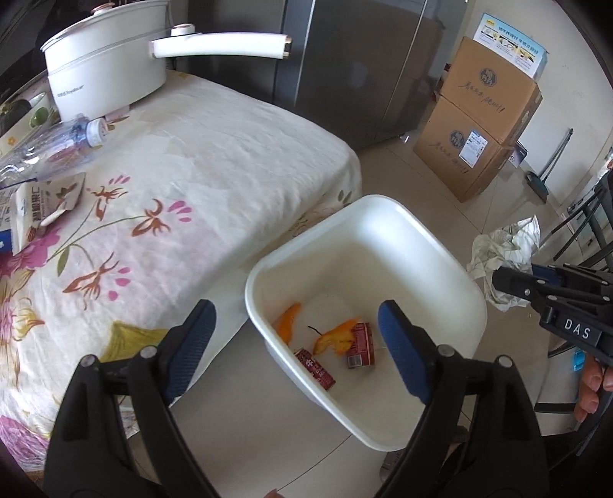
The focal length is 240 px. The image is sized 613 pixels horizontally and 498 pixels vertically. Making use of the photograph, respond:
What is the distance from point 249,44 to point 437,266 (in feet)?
1.232

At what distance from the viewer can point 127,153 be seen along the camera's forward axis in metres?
0.194

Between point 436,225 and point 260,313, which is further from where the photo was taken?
point 436,225

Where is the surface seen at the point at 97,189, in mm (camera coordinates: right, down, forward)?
(-189, -50, 162)

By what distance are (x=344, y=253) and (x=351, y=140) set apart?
429mm

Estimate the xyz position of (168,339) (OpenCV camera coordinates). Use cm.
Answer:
(-4.9, 3.7, 7.4)

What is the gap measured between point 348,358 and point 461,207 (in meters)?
0.743

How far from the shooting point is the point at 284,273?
0.786ft

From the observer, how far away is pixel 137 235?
14.3cm

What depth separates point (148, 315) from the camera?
11.7 centimetres

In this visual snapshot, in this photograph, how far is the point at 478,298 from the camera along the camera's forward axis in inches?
8.58

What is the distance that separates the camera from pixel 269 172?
0.196 m

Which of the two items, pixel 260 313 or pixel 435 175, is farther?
pixel 435 175

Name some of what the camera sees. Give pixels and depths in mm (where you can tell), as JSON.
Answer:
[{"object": "floral cloth", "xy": [172, 172], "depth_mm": 183}, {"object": "drink carton", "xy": [42, 207]}, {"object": "white plastic bin", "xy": [429, 238], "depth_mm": 254}, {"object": "clear plastic bottle", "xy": [58, 148]}, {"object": "long handle", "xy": [223, 45], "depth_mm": 219}]

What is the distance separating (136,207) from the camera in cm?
15.7

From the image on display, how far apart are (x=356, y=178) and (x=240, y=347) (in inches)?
13.33

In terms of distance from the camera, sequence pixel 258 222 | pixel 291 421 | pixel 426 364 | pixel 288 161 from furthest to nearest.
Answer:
1. pixel 291 421
2. pixel 288 161
3. pixel 258 222
4. pixel 426 364

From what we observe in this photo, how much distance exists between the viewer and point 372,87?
1.617ft
